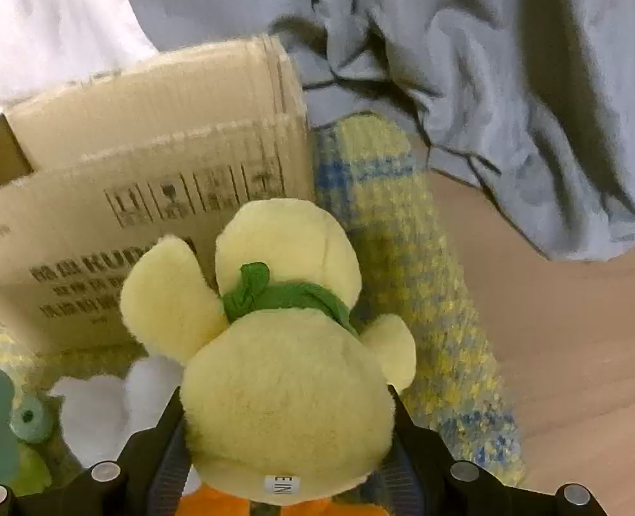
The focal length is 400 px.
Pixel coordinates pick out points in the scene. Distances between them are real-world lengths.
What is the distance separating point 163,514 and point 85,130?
303 mm

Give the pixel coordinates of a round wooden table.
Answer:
[634, 398]

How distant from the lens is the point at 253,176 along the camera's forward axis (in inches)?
6.79

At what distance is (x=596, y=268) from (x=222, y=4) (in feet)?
1.334

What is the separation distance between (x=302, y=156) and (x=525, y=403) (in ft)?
0.665

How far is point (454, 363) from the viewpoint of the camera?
0.779 ft

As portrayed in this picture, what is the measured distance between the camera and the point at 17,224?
162 mm

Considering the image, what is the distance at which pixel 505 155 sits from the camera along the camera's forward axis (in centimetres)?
33.9

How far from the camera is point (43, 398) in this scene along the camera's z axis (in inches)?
8.95

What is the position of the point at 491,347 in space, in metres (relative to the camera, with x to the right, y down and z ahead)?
(0.116, 0.057, 0.243)

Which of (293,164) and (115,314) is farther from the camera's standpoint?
(115,314)

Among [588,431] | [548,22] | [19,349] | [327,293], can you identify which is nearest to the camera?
[327,293]

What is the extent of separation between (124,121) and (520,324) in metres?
0.338

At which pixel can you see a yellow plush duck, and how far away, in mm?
(284, 385), 94 mm

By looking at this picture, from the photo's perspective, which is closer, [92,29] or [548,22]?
[548,22]

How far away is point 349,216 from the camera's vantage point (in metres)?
0.339

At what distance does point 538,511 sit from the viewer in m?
0.062

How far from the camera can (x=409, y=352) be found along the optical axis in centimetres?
14.9

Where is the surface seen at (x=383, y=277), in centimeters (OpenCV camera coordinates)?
(4.9, 1.4, 29.1)
